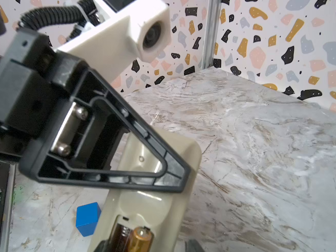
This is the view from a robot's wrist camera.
The left/right displacement of the cream remote control seen at column 174, row 210 relative to the tool tip is 0.7 in to the right.
Looking through the camera, the cream remote control seen at column 174, row 210 is about 3.9 in away.
